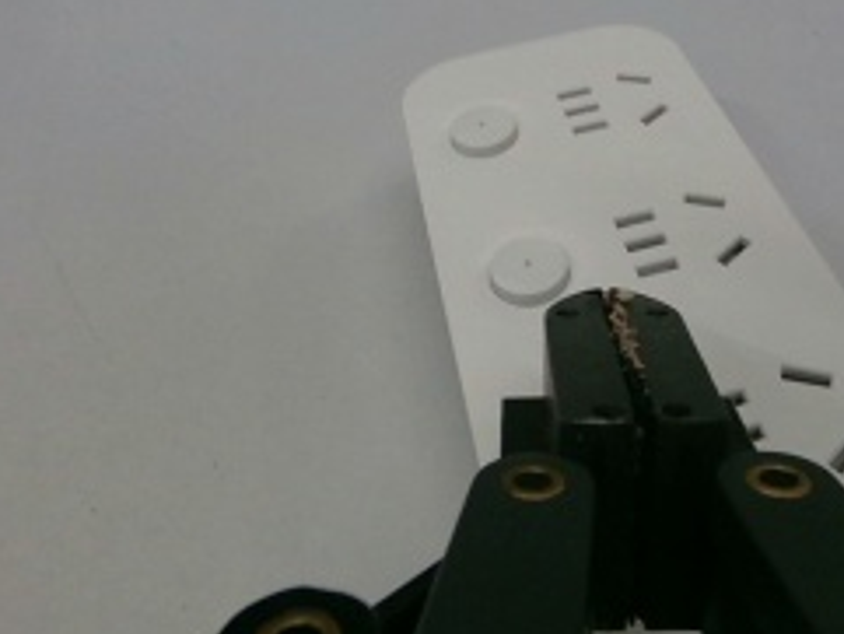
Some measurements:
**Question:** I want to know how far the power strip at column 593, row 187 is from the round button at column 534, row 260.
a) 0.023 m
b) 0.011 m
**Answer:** a) 0.023 m

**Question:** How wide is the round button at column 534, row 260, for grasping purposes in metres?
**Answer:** 0.014 m

